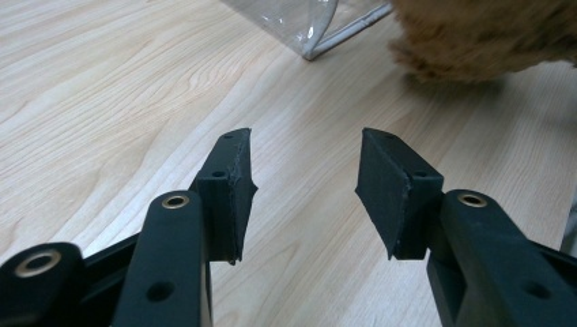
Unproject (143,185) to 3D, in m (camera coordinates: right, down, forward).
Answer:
(-0.094, 0.014, 0.191)

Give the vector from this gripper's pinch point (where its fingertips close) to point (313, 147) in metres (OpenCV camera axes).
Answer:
(0.013, -0.007, 0.108)

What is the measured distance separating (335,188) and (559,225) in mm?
146

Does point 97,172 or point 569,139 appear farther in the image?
point 569,139

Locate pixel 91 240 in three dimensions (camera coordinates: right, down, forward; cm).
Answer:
(-11.4, 4.4, 17.0)

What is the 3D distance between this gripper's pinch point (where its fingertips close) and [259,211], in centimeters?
8.8

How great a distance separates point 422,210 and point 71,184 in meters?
0.208

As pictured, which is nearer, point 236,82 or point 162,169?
point 162,169

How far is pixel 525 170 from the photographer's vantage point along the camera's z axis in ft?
0.698

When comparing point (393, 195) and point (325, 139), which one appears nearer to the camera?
point (393, 195)

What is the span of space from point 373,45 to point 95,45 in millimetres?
265

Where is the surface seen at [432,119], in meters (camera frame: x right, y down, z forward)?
(0.116, -0.036, 0.238)

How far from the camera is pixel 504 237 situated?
0.062m

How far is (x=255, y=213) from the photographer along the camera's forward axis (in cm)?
18.4

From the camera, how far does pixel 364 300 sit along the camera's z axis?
159 mm

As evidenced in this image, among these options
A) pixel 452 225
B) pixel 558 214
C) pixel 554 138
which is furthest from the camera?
pixel 554 138

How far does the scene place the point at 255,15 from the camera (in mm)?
313

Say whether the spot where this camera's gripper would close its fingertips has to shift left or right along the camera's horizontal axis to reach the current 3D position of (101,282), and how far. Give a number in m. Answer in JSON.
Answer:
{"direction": "left", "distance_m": 0.046}

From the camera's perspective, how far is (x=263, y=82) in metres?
0.254

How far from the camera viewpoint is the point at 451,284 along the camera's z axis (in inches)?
2.80

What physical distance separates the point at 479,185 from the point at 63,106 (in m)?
0.314

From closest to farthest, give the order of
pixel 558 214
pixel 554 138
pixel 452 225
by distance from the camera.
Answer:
pixel 452 225, pixel 558 214, pixel 554 138

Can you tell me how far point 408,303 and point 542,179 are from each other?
0.469ft

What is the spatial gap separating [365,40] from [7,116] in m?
0.310

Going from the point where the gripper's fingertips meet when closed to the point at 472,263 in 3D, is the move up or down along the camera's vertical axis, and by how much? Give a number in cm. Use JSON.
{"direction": "down", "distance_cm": 2.5}

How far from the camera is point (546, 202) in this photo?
0.652 ft

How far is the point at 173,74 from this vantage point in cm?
25.5
